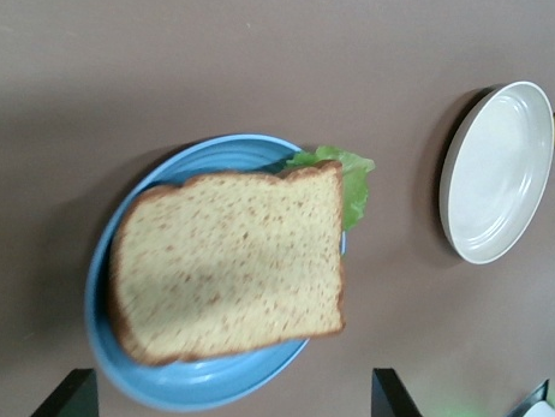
[INFO] the bottom bread slice at (226,268) physical width (mm): 157
[INFO] foreground pick, the bottom bread slice at (226,268) vs the blue plate at (207,383): bottom bread slice
[INFO] camera range to the lettuce leaf at (356,166) (mm): 348
